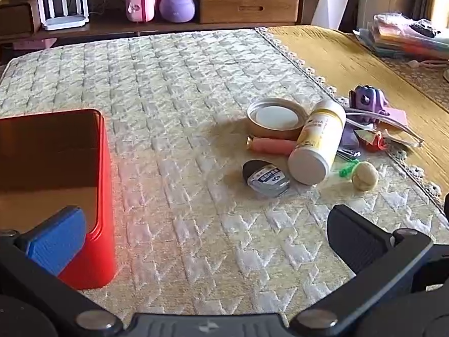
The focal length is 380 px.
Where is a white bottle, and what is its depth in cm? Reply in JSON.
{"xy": [310, 163], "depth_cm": 36.3}
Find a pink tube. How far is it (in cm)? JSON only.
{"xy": [262, 145], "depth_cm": 42.2}
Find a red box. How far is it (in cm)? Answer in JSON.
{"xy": [7, 172], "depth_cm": 38.7}
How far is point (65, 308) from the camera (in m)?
0.061
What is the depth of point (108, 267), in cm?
27.5
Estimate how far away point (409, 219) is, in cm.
33.0
